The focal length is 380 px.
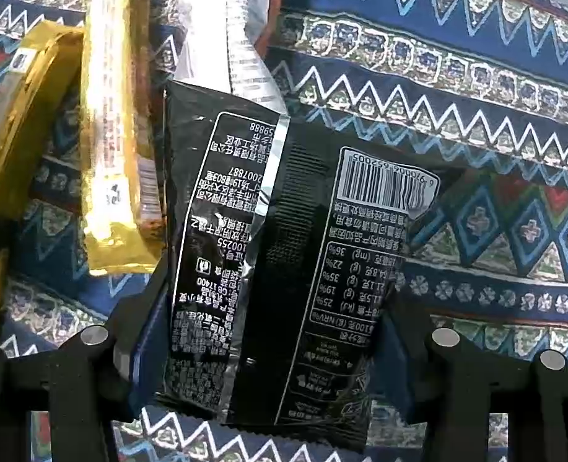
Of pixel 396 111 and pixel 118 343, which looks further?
pixel 396 111

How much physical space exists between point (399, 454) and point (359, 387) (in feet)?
0.414

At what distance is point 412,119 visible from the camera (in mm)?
202

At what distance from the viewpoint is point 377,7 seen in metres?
0.198

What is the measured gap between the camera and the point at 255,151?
0.092 metres

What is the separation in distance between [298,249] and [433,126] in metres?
0.151

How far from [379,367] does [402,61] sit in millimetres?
178

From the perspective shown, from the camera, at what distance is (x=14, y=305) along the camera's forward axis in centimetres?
18.9

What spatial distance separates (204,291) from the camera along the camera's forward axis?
0.093 metres

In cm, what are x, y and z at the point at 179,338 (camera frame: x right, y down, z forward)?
(-2.7, 2.9, 9.6)

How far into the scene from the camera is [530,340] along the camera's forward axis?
0.187 meters

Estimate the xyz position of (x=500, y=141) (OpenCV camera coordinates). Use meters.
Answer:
(0.131, -0.049, 0.199)

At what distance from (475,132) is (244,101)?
16.4cm

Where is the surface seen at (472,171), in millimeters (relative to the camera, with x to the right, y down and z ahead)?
(109, -31, 200)

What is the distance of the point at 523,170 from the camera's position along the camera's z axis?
0.197 m

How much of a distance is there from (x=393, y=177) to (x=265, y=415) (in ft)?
0.239

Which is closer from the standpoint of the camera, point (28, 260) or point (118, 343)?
point (118, 343)

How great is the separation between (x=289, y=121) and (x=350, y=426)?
0.287ft

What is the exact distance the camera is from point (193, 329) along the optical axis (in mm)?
95

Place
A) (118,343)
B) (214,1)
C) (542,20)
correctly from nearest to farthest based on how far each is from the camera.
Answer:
(118,343) < (214,1) < (542,20)

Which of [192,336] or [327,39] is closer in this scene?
[192,336]

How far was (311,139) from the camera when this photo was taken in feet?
0.301

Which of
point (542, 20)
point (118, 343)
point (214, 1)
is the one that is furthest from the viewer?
point (542, 20)
